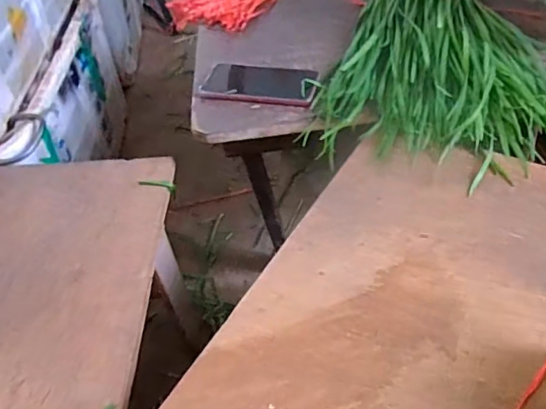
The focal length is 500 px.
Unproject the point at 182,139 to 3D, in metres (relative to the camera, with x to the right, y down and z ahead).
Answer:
(-0.209, -0.156, 1.249)

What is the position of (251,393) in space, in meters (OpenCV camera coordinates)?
(-0.017, 0.166, 0.430)

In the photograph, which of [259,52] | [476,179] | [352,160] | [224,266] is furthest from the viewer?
[224,266]

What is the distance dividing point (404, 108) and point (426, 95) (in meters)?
0.04

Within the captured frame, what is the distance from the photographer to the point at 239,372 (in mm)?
444

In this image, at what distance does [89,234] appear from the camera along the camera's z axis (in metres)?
0.67

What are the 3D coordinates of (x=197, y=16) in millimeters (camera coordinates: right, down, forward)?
(-128, -335, 936)

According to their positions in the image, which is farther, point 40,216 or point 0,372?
point 40,216

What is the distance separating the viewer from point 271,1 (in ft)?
3.07

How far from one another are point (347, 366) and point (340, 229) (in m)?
0.17

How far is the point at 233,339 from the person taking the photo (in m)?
0.47

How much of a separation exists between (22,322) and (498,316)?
504mm

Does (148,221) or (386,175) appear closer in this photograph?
(386,175)

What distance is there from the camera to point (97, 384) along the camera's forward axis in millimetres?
510

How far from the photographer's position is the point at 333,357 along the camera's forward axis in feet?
1.45

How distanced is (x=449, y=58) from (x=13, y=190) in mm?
635

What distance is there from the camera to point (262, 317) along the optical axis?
0.48 metres

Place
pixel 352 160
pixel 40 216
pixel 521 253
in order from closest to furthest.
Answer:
1. pixel 521 253
2. pixel 352 160
3. pixel 40 216

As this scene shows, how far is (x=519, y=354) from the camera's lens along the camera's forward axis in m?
0.42

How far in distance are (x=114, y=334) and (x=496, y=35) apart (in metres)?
0.64

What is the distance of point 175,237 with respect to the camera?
1.08 metres

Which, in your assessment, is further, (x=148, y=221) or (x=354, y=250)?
(x=148, y=221)

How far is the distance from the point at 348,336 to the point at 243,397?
4.28 inches
